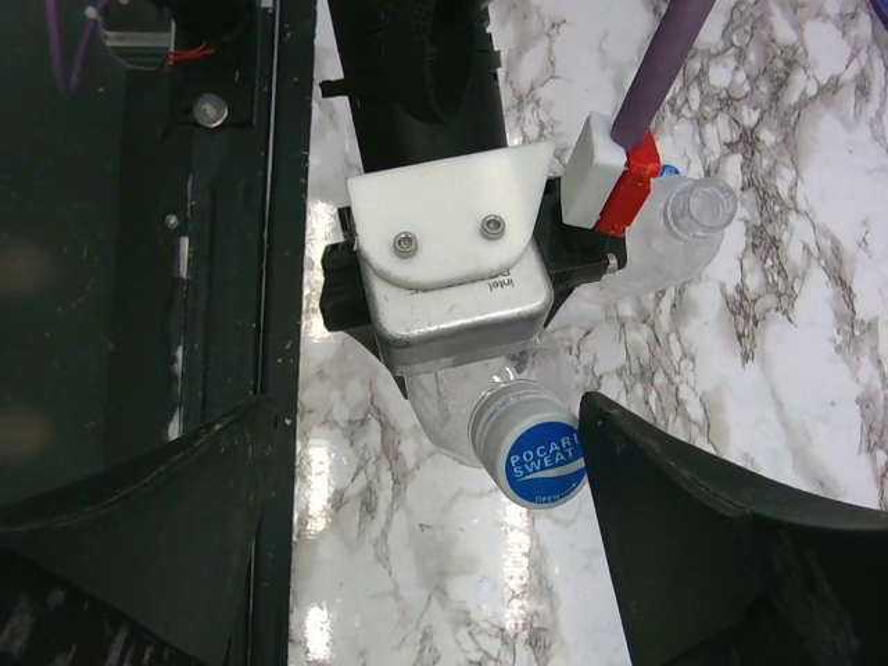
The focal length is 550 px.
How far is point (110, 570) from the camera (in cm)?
7.6
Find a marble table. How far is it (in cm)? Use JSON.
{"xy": [418, 598], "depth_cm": 44.5}
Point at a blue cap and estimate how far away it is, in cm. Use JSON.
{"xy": [540, 459], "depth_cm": 14.7}
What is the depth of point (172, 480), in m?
0.09
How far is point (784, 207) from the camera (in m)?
0.47
